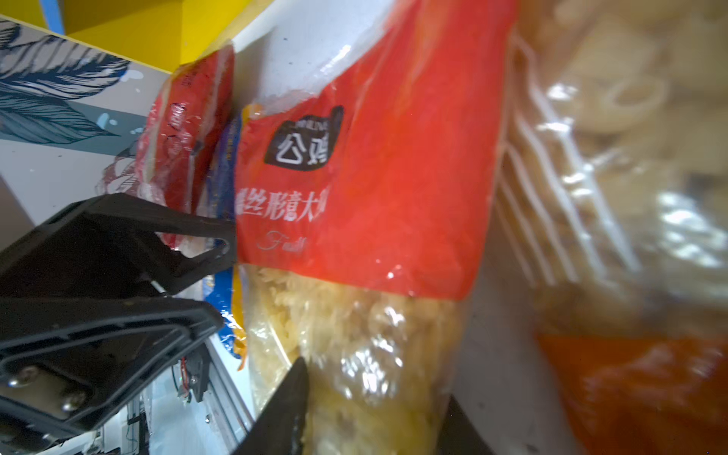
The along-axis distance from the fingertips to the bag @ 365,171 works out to 0.014 m.
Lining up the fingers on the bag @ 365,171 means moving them 0.000 m to the right and 0.066 m up.
